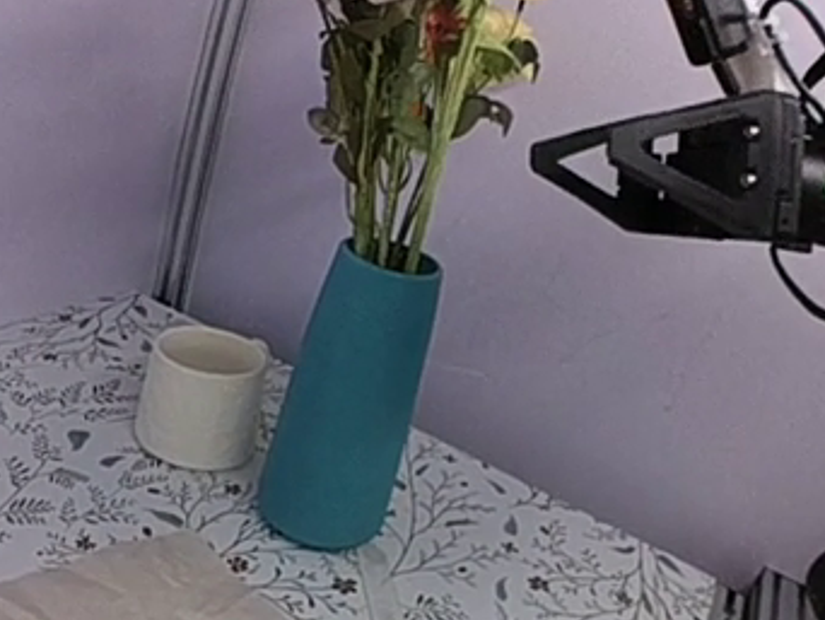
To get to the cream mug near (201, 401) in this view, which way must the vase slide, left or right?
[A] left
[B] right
[A]
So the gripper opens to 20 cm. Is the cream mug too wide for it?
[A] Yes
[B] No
[B]
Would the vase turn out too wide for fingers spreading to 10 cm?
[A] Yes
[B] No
[B]
